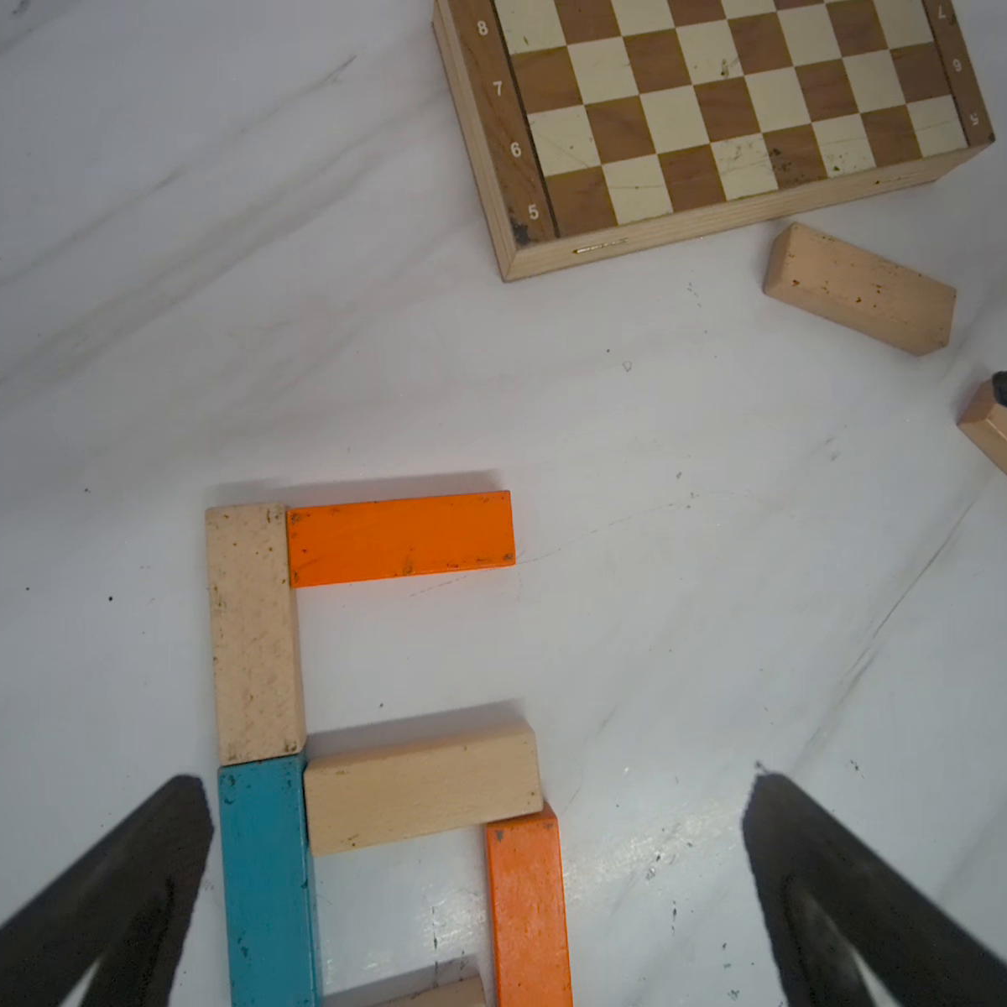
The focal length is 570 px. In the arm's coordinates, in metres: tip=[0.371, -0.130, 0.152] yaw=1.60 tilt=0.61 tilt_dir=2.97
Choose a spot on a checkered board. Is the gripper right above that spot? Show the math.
Checkered board: at (641, 110)
Where the gripper would land: (434, 667)
Offset right in the picture: about 0.084 m
Offset up in the picture: about 0.219 m
Picture right, in the arm's axes = (cos(yaw), sin(yaw)) = (cos(1.60), sin(1.60)) = (-0.029, 1.000)
Picture up, in the arm's axes = (-sin(yaw), cos(yaw)) = (-1.000, -0.029)
Move = offset right * picture right + offset up * picture up = 0.084 * (-0.029, 1.000) + 0.219 * (-1.000, -0.029) = (-0.221, 0.078) m
Target = tip + move = (0.371, -0.130) + (-0.221, 0.078) = (0.150, -0.052) m
Length of the move = sqrt((-0.221)^2 + 0.078^2) = 0.234 m
Lined up (within 0.02 m)? 0.234 >= 0.02, so no
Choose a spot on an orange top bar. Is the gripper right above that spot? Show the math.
Orange top bar: at (378, 540)
Where the gripper would land: (434, 667)
Offset right in the picture: about -0.024 m
Offset up in the picture: about 0.049 m
Picture right, in the arm's axes = (cos(yaw), sin(yaw)) = (cos(1.60), sin(1.60)) = (-0.029, 1.000)
Picture up, in the arm's axes = (-sin(yaw), cos(yaw)) = (-1.000, -0.029)
Move = offset right * picture right + offset up * picture up = -0.024 * (-0.029, 1.000) + 0.049 * (-1.000, -0.029) = (-0.048, -0.025) m
Target = tip + move = (0.371, -0.130) + (-0.048, -0.025) = (0.323, -0.155) m
Length of the move = sqrt((-0.048)^2 + (-0.025)^2) = 0.054 m
Lined up (within 0.02 m)? 0.054 >= 0.02, so no
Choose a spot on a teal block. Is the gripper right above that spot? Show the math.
Teal block: at (272, 928)
Where the gripper would land: (434, 667)
Offset right in the picture: about -0.058 m
Offset up in the picture: about -0.082 m
Picture right, in the arm's axes = (cos(yaw), sin(yaw)) = (cos(1.60), sin(1.60)) = (-0.029, 1.000)
Picture up, in the arm's axes = (-sin(yaw), cos(yaw)) = (-1.000, -0.029)
Move = offset right * picture right + offset up * picture up = -0.058 * (-0.029, 1.000) + (-0.082) * (-1.000, -0.029) = (0.084, -0.056) m
Target = tip + move = (0.371, -0.130) + (0.084, -0.056) = (0.455, -0.186) m
Length of the move = sqrt(0.084^2 + (-0.056)^2) = 0.101 m
Lined up (within 0.02 m)? 0.101 >= 0.02, so no
